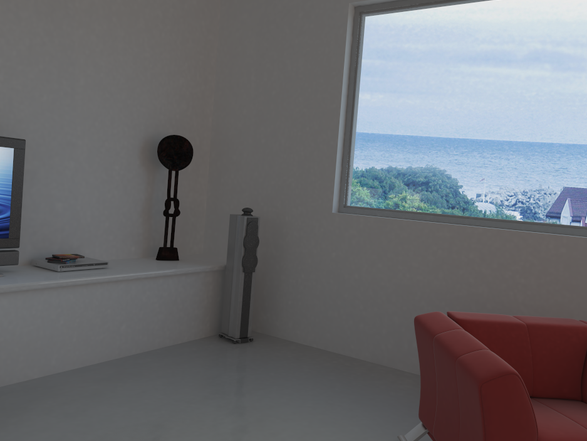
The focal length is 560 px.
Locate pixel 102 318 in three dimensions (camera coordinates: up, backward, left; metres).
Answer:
(-0.71, -4.05, 1.39)

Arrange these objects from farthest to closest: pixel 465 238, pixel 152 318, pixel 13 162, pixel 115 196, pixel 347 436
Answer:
1. pixel 115 196
2. pixel 152 318
3. pixel 465 238
4. pixel 13 162
5. pixel 347 436

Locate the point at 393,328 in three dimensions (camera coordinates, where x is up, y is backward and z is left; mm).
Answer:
(-870, -4502, -810)

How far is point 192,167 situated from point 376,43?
6.89 feet

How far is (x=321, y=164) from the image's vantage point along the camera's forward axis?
16.1ft

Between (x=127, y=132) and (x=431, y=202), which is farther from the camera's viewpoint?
(x=127, y=132)

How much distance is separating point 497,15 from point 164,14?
9.35ft

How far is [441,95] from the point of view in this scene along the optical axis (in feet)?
14.5

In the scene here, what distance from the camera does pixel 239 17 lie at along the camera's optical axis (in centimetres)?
544

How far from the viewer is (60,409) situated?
3210 mm

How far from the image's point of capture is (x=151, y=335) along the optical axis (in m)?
4.45

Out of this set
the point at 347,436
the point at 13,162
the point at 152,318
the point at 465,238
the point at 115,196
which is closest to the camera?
the point at 347,436

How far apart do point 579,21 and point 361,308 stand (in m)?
2.67

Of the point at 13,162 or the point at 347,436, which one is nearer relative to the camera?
the point at 347,436

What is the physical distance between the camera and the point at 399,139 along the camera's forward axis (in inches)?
182

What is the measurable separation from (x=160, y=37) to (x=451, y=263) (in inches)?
126

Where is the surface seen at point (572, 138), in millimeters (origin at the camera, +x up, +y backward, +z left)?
(573, -3877, -1945)

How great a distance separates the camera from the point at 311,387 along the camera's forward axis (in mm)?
3893

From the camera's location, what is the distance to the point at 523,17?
13.3 feet

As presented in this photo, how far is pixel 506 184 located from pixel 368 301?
1438 millimetres

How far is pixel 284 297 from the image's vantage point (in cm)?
511

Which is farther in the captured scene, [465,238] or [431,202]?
[431,202]

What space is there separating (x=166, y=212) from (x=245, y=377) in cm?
172
